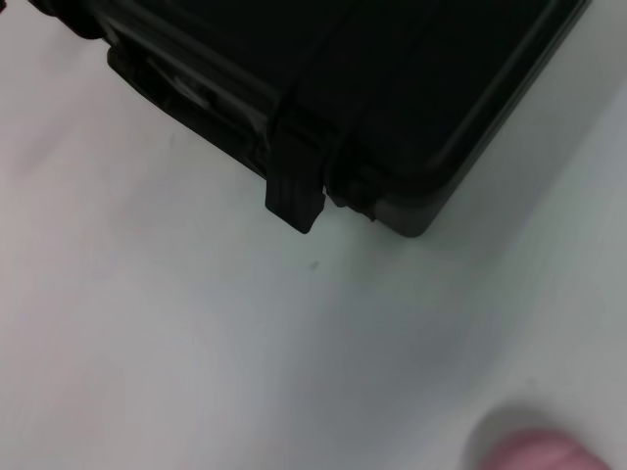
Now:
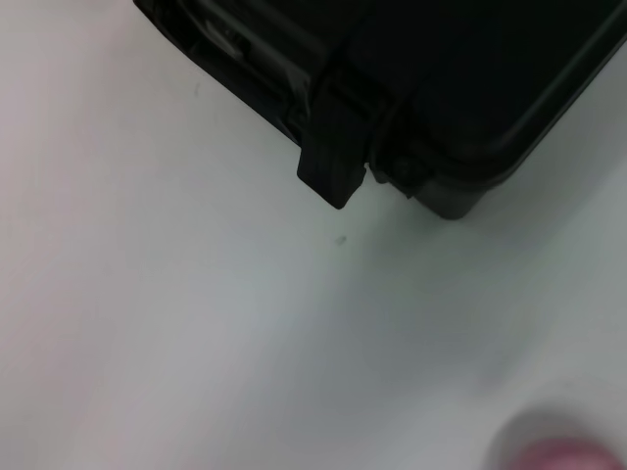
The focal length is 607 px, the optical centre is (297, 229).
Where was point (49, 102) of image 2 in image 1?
[36, 160]
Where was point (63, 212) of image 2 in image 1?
[54, 261]
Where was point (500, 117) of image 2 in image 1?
[432, 140]
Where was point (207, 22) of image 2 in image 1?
[175, 77]
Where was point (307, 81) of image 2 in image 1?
[265, 122]
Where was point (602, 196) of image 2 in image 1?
[545, 205]
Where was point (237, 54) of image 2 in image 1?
[205, 103]
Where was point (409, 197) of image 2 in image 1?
[372, 220]
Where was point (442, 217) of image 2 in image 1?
[404, 236]
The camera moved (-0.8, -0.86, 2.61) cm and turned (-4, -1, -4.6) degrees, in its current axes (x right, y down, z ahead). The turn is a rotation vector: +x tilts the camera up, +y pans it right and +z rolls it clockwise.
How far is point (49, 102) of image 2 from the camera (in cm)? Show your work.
Same point in image 1: (36, 160)
Lens distortion: small
Corrected for the turn = (36, 160) rotated by (4, 1, 4.6) degrees = (54, 97)
Shift in x = 54 - 49 = 5 px, too small to triangulate
Depth by eye: about 34.4 cm
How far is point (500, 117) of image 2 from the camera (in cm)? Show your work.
Same point in image 1: (432, 140)
Lens distortion: small
Corrected for the turn = (432, 140) rotated by (4, 1, 4.6) degrees = (453, 108)
Shift in x = 453 - 500 = -47 px
Pixels from centre = 453 - 297 = 156 px
Depth = (focal length * move right - pixels from centre * move ahead) / shift = (607 * (-0.8) - 156 * 2.61) / (-47) = (-485.6 - 407.16) / (-47) = -892.76 / (-47) = 19.0 cm
